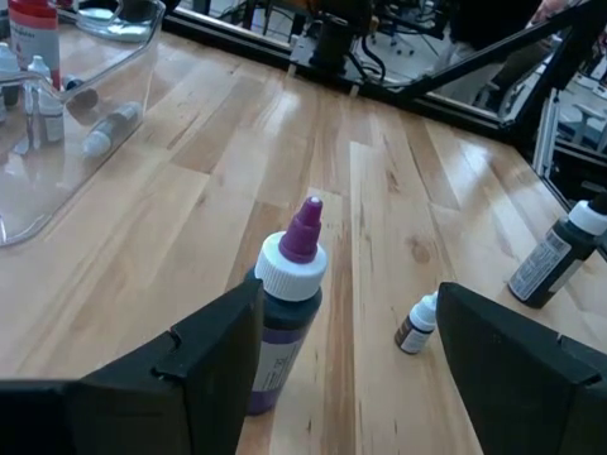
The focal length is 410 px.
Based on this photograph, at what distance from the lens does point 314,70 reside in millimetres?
657

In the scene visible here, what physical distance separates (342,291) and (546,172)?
0.499 meters

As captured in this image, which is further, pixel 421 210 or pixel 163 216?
pixel 421 210

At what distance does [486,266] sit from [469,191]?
154mm

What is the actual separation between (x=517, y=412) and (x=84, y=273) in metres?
0.240

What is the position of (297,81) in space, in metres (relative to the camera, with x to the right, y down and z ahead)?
(-0.008, -0.230, 0.647)

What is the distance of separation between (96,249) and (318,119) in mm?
356

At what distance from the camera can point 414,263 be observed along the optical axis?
1.127 ft

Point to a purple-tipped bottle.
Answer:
(287,297)

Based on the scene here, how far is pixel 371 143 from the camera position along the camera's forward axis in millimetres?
531

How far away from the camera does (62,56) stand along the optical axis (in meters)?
0.451

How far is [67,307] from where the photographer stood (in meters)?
0.222

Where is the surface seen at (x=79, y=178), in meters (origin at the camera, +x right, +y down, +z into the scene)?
(-0.166, -0.036, 0.310)

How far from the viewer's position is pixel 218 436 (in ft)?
0.184

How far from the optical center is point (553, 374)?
58 mm

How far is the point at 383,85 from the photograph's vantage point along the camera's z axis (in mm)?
676

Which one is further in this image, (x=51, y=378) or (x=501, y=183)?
(x=501, y=183)

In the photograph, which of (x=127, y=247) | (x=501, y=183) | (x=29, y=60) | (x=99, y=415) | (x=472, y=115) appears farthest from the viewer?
(x=472, y=115)
